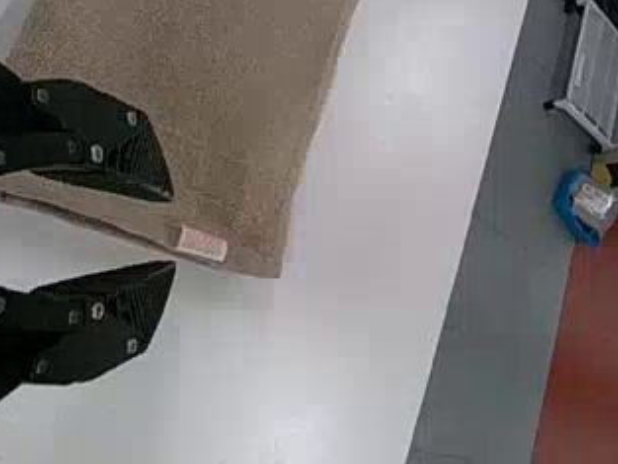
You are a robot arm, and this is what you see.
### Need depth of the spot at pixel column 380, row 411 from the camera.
Estimated at 33.6 centimeters.

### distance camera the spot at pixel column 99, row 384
The camera is 24.3 centimeters from the spot at pixel column 99, row 384.

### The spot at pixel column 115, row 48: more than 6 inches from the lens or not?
yes

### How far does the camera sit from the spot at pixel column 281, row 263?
Close to 28.9 centimeters.

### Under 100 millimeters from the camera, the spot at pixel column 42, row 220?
no

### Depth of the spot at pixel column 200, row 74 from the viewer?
Its depth is about 26.5 centimeters.

